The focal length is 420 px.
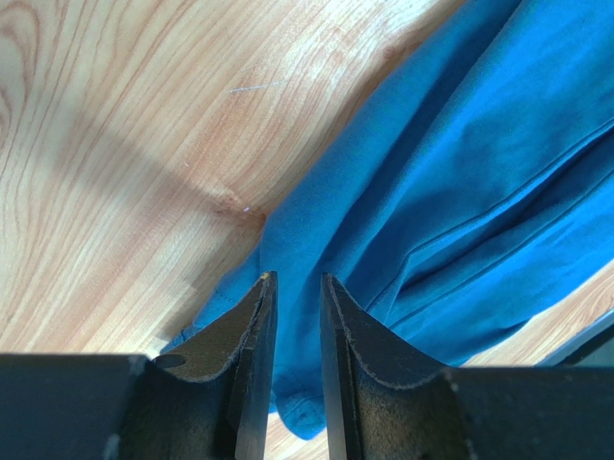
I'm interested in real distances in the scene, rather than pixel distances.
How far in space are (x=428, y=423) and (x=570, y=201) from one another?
199 mm

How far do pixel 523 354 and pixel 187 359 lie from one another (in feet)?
1.044

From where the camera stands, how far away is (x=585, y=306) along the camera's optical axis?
303mm

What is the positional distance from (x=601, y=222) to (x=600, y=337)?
17.2cm

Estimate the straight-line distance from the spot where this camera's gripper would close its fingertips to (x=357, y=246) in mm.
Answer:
41

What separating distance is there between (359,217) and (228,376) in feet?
0.402

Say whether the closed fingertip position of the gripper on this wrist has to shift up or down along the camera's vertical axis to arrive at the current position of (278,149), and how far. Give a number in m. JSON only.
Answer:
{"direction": "up", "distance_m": 0.054}

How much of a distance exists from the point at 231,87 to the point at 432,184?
0.307ft

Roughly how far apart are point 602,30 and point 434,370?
169 mm

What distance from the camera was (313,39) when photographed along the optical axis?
155mm

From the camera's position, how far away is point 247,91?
0.159 m

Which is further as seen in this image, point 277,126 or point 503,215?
point 503,215

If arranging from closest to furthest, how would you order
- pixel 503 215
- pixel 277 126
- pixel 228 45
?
pixel 228 45
pixel 277 126
pixel 503 215

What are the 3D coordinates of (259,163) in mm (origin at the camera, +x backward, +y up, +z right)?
(-177, 28, -20)

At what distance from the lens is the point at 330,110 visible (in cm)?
17.2

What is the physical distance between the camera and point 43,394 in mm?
31

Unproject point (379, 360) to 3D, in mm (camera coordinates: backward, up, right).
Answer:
(-76, -24, 13)

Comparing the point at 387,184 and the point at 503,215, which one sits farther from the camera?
the point at 503,215

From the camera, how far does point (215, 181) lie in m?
0.176

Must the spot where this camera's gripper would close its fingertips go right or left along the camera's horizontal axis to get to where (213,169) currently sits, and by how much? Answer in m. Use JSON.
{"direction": "left", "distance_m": 0.036}

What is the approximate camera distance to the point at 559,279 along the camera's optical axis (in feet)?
0.769

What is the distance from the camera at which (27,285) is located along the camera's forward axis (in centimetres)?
18.1

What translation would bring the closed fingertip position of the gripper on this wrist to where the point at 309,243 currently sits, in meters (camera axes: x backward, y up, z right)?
(-0.024, 0.015, 0.004)

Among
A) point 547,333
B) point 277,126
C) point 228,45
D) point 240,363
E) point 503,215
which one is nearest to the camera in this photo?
point 240,363

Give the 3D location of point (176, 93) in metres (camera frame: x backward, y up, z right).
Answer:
(-0.153, 0.050, -0.048)

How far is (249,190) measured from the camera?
0.598 ft

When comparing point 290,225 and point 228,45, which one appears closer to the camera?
point 228,45
